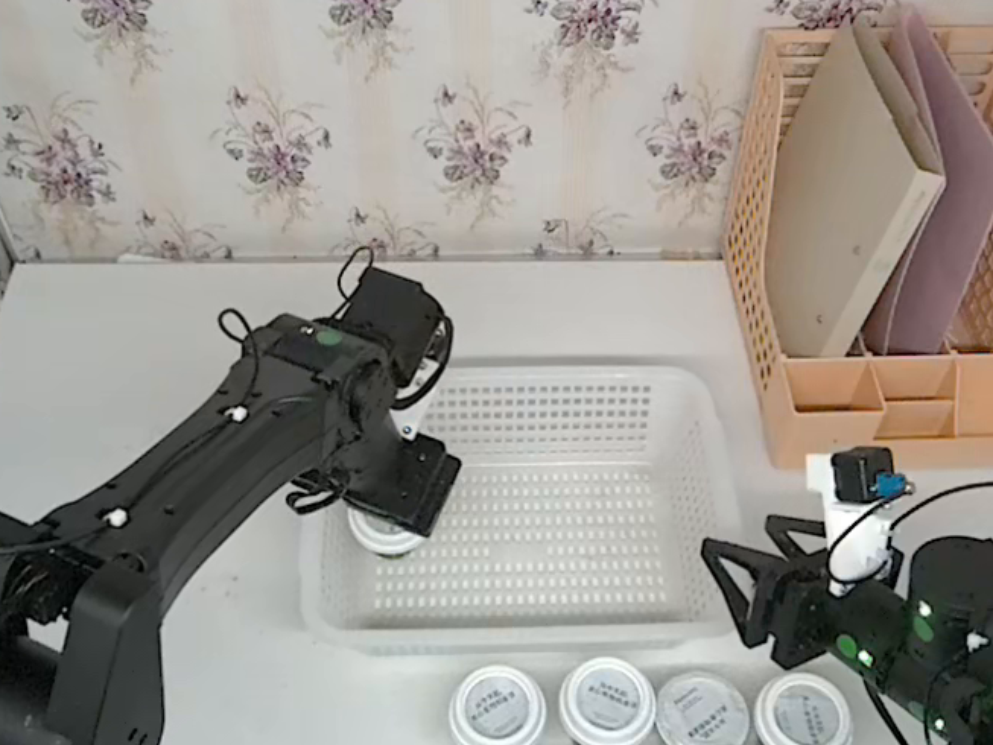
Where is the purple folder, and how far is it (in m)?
(917, 300), 1.054 m
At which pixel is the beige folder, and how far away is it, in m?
(853, 146), 0.994 m
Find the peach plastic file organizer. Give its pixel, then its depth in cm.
(911, 215), 90.1 cm
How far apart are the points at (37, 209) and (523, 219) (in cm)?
53.3
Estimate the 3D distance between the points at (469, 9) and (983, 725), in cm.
75.7
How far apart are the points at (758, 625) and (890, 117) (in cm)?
45.2
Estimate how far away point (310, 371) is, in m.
0.638
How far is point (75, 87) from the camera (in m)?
1.110
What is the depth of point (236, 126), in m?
1.153
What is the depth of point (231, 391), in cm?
61.4
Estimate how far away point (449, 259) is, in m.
1.264
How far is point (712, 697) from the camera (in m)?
0.858
